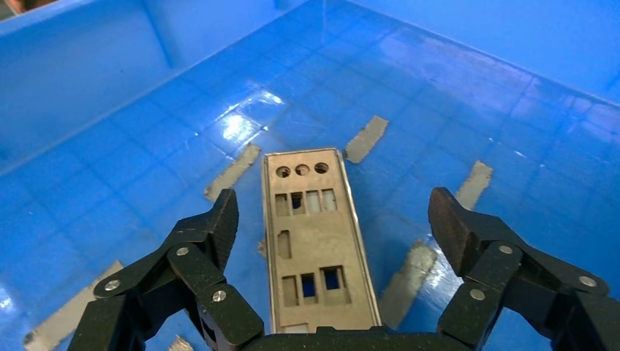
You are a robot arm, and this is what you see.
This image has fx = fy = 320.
The plate at pixel (x=315, y=242) sits 15.1 cm from the camera.
The camera is separated from the point at (x=310, y=282) by 14.4 cm.
In this image, the point at (x=571, y=224) is behind the point at (x=327, y=285) by roughly 3.1 cm.
